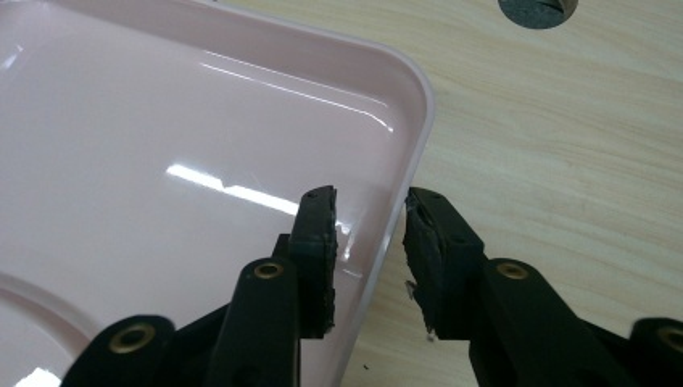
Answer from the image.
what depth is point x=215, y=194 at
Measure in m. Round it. Maybe 0.21 m.
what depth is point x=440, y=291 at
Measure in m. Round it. Maybe 0.08 m.
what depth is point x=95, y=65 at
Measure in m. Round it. Maybe 0.24 m.
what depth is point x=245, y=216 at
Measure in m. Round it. Maybe 0.21 m.
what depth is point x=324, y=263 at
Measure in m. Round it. Maybe 0.08 m.
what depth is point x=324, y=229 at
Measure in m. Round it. Maybe 0.08 m.
